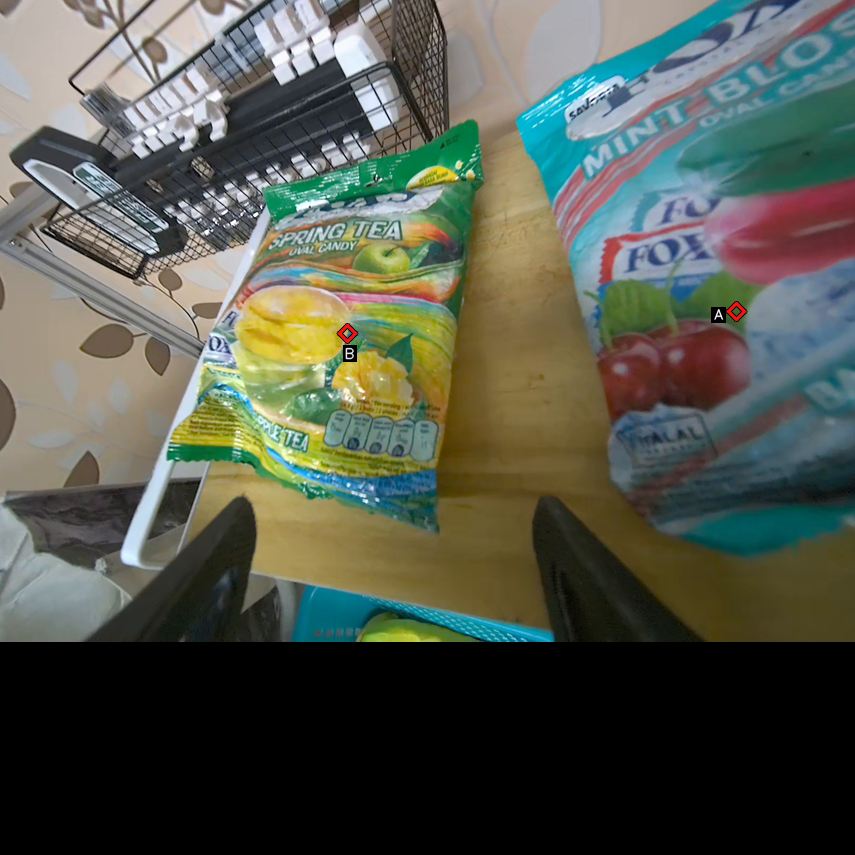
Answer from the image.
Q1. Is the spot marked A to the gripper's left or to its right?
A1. right

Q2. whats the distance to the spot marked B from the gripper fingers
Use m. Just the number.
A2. 0.063

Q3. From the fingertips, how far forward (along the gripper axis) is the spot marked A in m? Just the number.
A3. 0.006

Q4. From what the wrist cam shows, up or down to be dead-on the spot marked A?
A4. up

